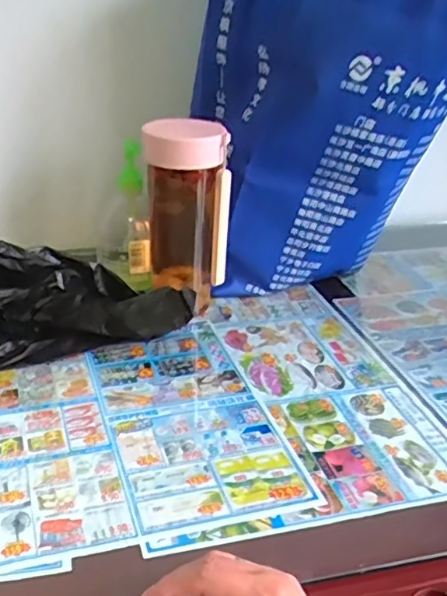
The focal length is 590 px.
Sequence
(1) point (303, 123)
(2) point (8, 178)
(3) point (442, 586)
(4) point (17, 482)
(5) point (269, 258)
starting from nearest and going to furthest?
(3) point (442, 586), (4) point (17, 482), (1) point (303, 123), (5) point (269, 258), (2) point (8, 178)

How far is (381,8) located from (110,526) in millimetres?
500

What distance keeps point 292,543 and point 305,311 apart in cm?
34.7

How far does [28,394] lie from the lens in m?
0.541

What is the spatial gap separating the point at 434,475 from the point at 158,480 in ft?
0.747

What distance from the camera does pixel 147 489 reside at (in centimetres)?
44.2

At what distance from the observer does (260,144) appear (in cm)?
63.6

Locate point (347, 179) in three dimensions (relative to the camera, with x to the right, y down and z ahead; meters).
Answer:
(0.128, -0.118, 0.655)

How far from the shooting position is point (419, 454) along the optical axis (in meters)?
0.500

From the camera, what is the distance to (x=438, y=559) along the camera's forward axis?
40.5 cm

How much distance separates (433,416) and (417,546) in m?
0.160

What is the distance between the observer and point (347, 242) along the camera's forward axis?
0.709 metres

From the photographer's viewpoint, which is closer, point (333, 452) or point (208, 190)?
point (333, 452)

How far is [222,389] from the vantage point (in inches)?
22.19

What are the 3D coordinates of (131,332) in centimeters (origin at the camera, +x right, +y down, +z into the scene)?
(-9.4, 3.6, 59.9)

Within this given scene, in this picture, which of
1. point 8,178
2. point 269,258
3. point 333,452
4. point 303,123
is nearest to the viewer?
point 333,452

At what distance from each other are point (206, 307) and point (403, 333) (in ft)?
0.728

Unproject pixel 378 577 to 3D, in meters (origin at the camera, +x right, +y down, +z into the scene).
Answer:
(0.109, 0.194, 0.390)

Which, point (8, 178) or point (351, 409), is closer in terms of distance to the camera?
point (351, 409)

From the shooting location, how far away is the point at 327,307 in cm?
72.2

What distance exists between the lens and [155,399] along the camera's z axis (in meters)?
0.546

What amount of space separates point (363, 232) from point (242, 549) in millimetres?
428
